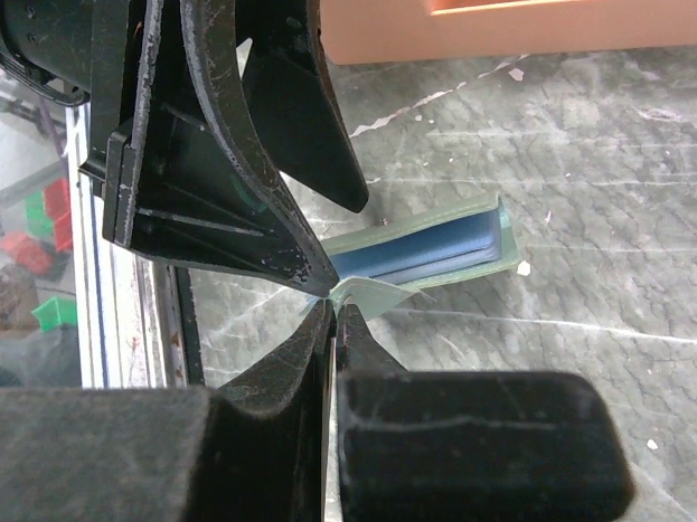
Checking: how far is pixel (124, 96) from my camera right now?
1) 67 mm
2) 35 mm
3) 18 mm
4) 130 mm
4

For this photo, is pixel (637, 343) or pixel (563, 48) closer to the camera?
1) pixel (637, 343)
2) pixel (563, 48)
1

Which sits further from the lens, pixel (128, 43) or pixel (464, 136)?
1) pixel (128, 43)
2) pixel (464, 136)
2

